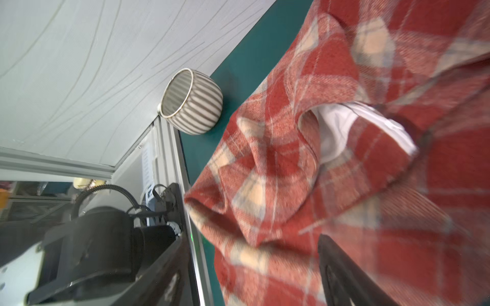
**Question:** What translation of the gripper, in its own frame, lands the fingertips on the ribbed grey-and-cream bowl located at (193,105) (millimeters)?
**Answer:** left 87, then up 26, then forward 211

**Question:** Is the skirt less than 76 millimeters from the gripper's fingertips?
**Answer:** no

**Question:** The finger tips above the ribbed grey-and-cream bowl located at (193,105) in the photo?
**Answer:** no

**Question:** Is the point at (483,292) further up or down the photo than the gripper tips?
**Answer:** down

